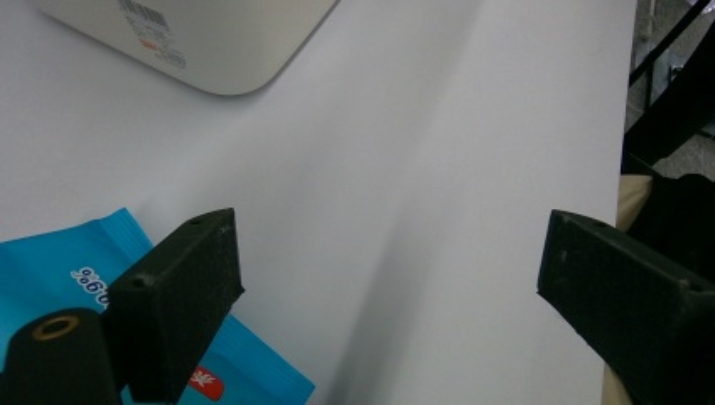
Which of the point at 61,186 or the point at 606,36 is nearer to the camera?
the point at 61,186

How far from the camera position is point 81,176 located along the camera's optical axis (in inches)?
7.38

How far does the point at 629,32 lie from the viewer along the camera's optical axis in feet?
0.918

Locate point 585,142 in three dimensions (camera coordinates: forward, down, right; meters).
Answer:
(0.236, -0.039, 0.148)

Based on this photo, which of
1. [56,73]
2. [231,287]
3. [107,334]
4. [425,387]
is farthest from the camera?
[56,73]

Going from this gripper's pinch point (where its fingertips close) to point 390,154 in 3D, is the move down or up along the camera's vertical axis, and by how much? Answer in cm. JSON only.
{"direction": "up", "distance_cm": 3.6}

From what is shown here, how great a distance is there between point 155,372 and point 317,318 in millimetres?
114

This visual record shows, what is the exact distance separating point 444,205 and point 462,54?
11.4 centimetres

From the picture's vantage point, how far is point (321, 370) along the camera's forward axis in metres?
0.168

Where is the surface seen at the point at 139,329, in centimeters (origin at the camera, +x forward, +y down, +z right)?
(6.3, 2.2, -3.8)

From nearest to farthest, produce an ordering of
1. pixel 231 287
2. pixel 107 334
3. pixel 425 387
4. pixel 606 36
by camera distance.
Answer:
1. pixel 107 334
2. pixel 231 287
3. pixel 425 387
4. pixel 606 36

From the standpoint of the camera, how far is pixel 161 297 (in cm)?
6.4

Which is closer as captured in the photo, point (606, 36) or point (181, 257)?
point (181, 257)

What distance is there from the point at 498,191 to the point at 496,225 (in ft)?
0.070

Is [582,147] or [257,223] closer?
[257,223]

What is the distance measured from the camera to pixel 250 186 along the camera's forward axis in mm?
197

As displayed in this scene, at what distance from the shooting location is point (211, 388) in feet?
0.385

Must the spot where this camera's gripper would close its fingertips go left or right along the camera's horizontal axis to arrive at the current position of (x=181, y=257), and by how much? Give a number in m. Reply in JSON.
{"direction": "left", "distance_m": 0.044}

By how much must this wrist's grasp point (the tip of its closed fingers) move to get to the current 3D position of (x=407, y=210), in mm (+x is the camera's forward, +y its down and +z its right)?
(89, -4, 18)

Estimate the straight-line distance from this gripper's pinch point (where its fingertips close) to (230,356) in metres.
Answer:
0.078

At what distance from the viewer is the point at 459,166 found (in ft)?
0.712

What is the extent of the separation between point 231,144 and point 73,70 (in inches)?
4.10

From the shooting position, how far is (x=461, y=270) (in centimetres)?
19.3

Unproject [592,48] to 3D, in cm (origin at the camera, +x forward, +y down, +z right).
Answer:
(26.9, -11.5, 17.4)

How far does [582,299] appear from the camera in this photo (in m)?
0.069

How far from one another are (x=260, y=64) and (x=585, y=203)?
0.669 ft

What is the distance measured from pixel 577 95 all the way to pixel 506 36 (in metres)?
0.065
